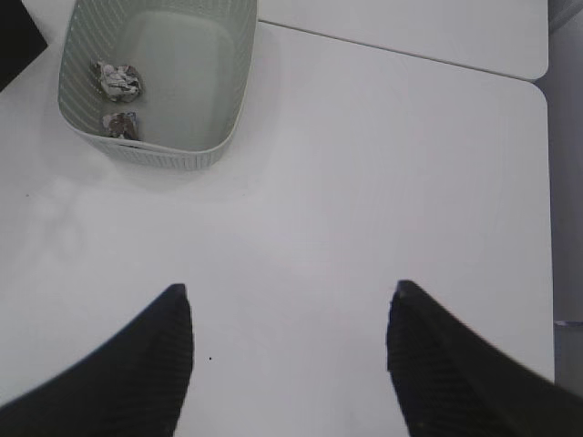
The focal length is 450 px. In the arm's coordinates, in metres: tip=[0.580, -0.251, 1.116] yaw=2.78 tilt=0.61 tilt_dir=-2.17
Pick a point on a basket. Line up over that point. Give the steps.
Basket: at (189, 47)
Where the gripper would land: (229, 281)
Offset right in the picture ≈ -0.046 m
Offset up in the picture ≈ 0.255 m
Picture right, in the arm's axes = (cos(yaw), sin(yaw)) = (cos(2.78), sin(2.78)) = (-0.935, 0.354)
Picture up, in the arm's axes = (-sin(yaw), cos(yaw)) = (-0.354, -0.935)
Move = offset right * picture right + offset up * picture up = -0.046 * (-0.935, 0.354) + 0.255 * (-0.354, -0.935) = (-0.047, -0.255) m
New position = tip + move = (0.580, -0.251) + (-0.047, -0.255) = (0.533, -0.506) m
Distance to move = sqrt((-0.047)^2 + (-0.255)^2) = 0.259 m
Lined up before the move (within 0.02 m)? 0.259 >= 0.02, so no
